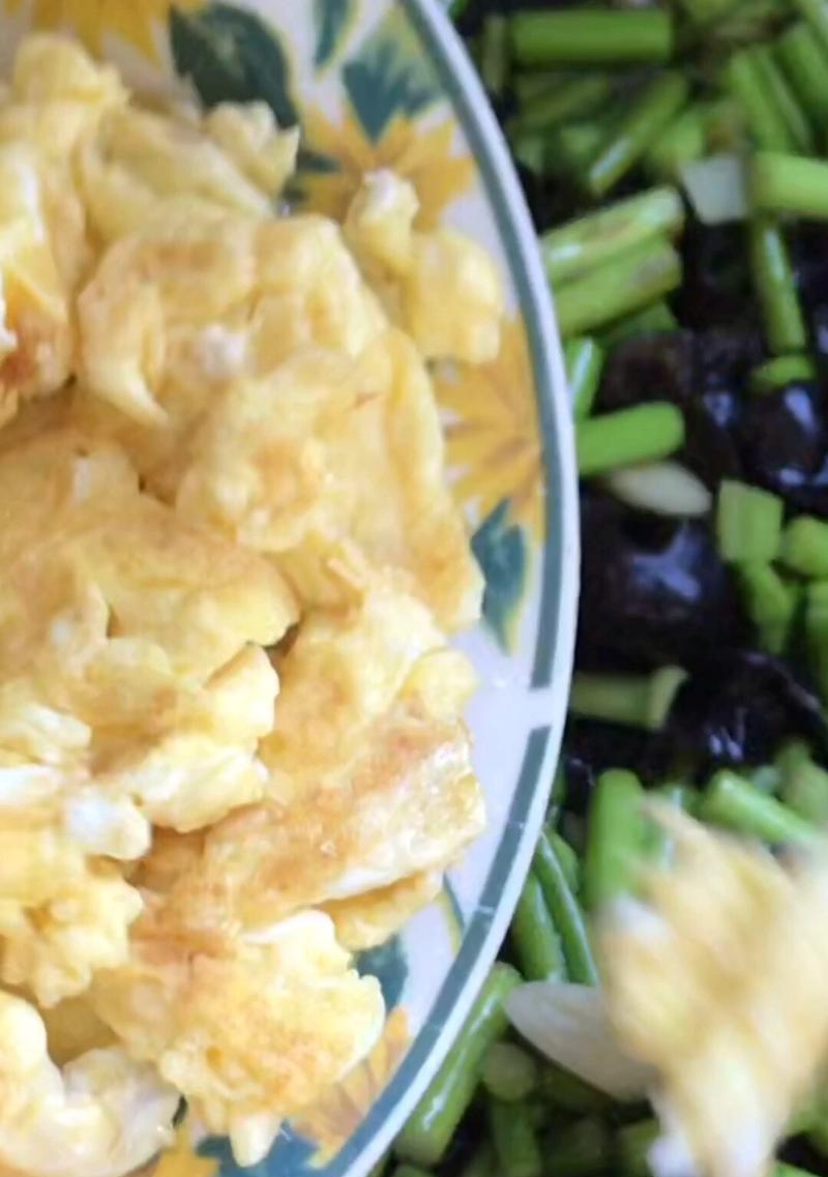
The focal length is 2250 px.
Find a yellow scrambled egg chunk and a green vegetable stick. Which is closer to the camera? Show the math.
Yellow scrambled egg chunk: at (344, 776), depth ~ 31.0 cm
Green vegetable stick: at (456, 1075), depth ~ 38.3 cm
Depths: 31.0 < 38.3
Closer to the camera: yellow scrambled egg chunk
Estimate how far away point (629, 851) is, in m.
0.379
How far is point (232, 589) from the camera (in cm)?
30.1
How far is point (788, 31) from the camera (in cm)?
38.2
